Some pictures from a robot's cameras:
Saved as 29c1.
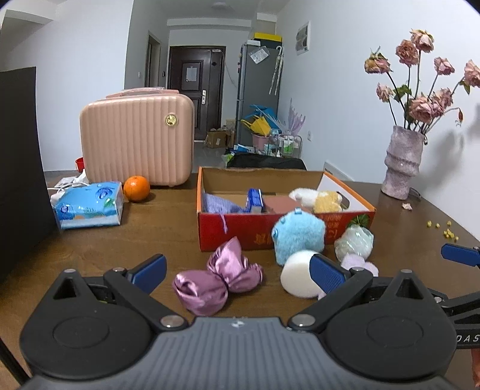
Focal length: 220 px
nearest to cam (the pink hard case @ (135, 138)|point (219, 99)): the pink hard case @ (135, 138)
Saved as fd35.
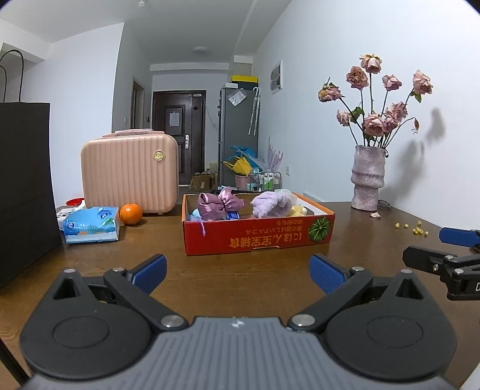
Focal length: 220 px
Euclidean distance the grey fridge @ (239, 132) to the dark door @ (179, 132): 203 cm
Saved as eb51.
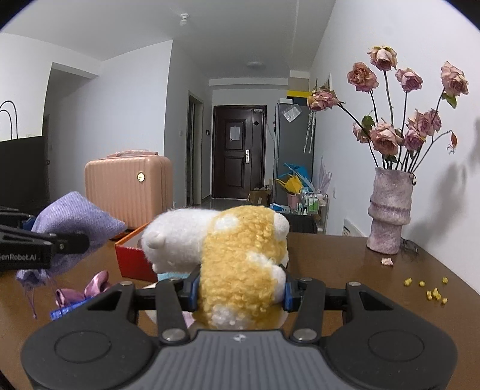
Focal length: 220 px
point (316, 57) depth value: 241 cm
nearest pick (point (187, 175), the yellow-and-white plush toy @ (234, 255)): the yellow-and-white plush toy @ (234, 255)
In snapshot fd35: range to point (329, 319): 6 cm
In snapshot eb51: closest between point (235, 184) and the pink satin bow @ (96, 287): the pink satin bow @ (96, 287)
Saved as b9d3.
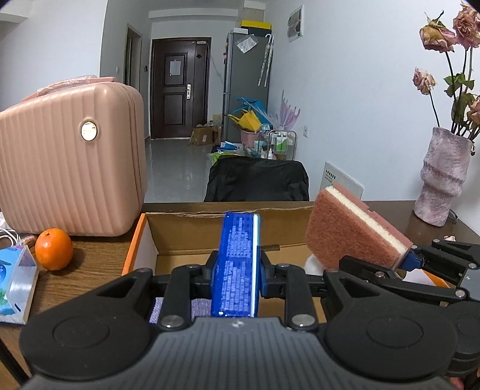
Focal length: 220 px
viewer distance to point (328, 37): 115 cm
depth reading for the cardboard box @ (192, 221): 29 cm
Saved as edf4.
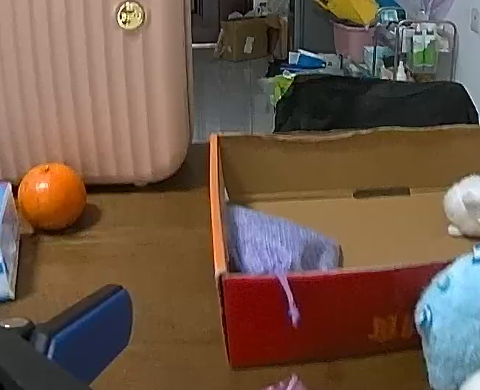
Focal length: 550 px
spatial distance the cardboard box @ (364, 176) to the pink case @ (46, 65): 32 cm
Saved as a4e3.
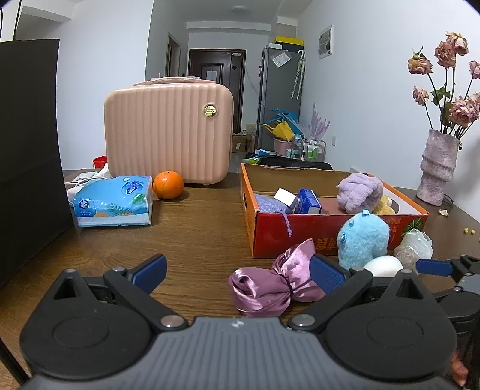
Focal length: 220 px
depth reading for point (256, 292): 19 cm
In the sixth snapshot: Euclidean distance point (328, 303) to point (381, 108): 148 cm
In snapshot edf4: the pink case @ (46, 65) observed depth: 49 cm
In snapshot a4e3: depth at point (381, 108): 111 cm
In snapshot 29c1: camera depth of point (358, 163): 120 cm
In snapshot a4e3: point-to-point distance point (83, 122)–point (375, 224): 323 cm
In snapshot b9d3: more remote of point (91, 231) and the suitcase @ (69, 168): point (91, 231)
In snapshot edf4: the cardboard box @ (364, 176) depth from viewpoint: 52 cm
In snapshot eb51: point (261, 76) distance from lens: 387 cm
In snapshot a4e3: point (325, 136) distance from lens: 201 cm
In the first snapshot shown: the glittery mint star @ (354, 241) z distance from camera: 32 cm
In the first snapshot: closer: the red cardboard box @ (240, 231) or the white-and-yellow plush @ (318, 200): the red cardboard box
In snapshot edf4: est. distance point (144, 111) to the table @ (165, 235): 12 cm
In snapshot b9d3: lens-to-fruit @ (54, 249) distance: 22 cm
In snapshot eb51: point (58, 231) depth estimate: 15 cm
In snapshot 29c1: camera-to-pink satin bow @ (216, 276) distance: 25 cm
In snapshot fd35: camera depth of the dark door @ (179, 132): 464 cm
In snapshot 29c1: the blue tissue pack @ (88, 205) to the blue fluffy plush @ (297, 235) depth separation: 5 cm
